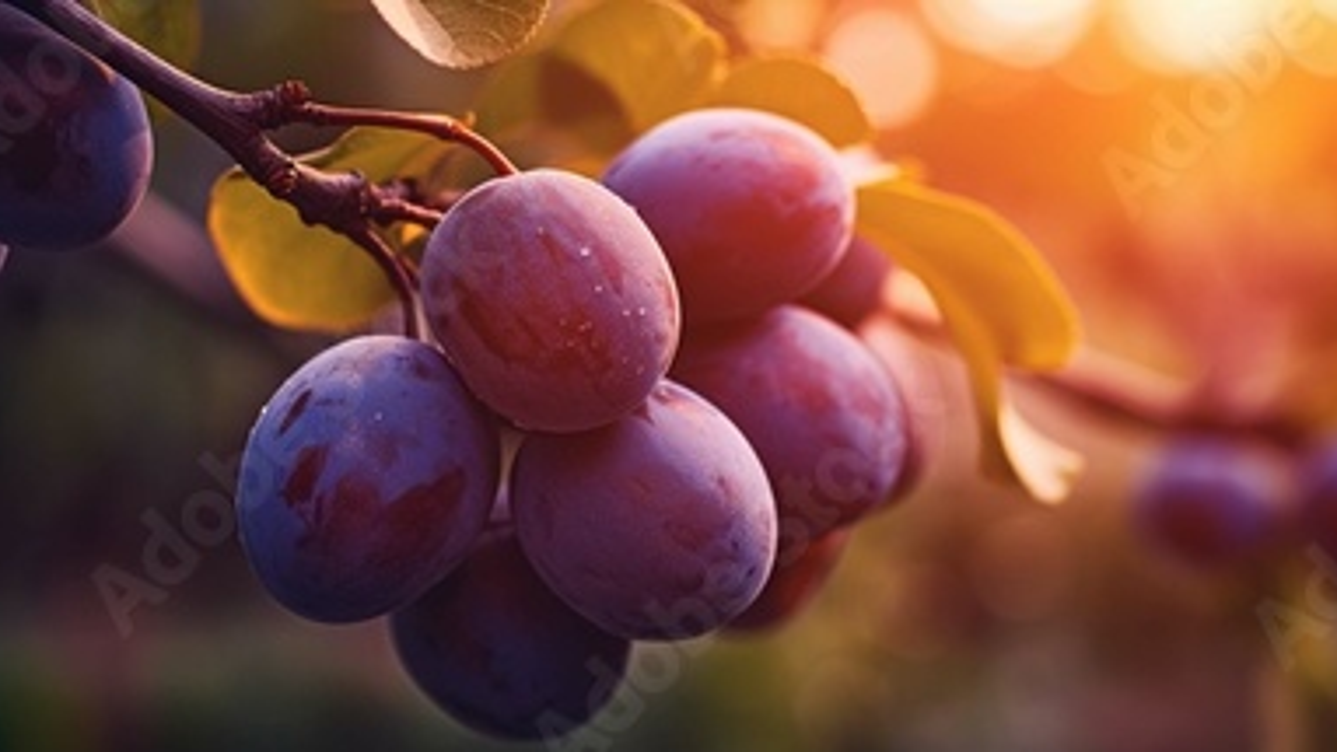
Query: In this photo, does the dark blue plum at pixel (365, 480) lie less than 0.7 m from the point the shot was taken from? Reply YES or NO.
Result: YES
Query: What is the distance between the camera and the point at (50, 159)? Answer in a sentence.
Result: The z-distance from the camera to the point at (50, 159) is 0.436 m.
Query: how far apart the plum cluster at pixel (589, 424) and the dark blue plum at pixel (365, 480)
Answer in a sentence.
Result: The distance separating the plum cluster at pixel (589, 424) and the dark blue plum at pixel (365, 480) is roughly 0.035 m.
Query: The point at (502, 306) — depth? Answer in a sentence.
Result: The scene depth at the point at (502, 306) is 0.431 m.
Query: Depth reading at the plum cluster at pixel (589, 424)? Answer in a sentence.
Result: The z-distance from the camera to the plum cluster at pixel (589, 424) is 0.444 m.
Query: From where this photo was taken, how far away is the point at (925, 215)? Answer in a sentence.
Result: The camera is separated from the point at (925, 215) by 0.550 m.
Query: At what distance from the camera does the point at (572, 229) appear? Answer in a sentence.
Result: The range from the camera to the point at (572, 229) is 0.433 m.
